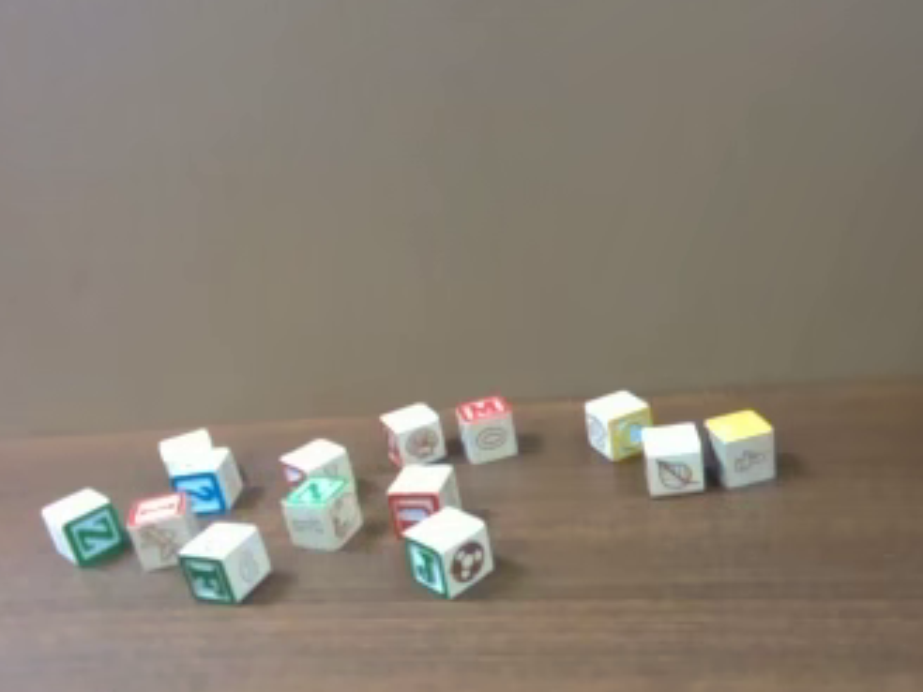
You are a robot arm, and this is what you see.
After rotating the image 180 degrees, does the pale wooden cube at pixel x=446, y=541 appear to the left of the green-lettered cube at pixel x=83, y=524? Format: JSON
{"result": "yes"}
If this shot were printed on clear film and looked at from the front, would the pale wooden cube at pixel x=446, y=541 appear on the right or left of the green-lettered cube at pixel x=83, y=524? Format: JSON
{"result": "right"}
